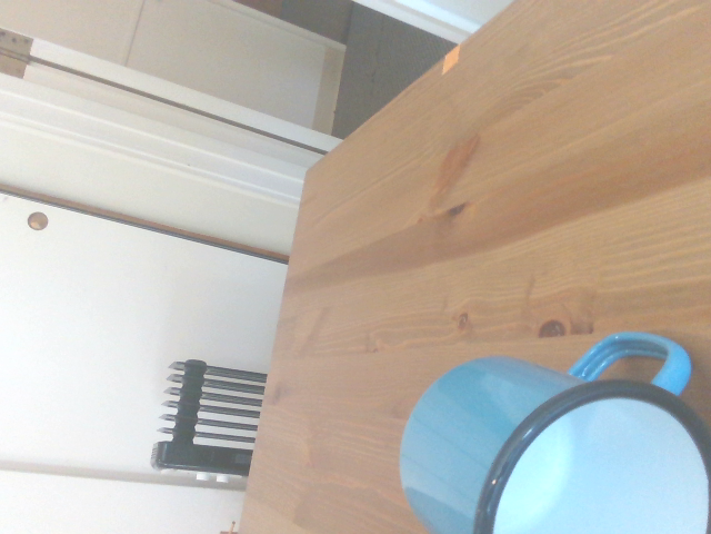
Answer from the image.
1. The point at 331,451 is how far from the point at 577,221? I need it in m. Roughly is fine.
0.29 meters
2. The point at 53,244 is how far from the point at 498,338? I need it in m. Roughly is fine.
2.10 meters
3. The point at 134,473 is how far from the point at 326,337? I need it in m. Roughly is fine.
1.80 meters
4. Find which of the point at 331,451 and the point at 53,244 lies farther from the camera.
The point at 53,244
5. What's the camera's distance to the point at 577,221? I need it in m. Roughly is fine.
0.33 meters
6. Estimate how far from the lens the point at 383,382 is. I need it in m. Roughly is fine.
0.47 meters
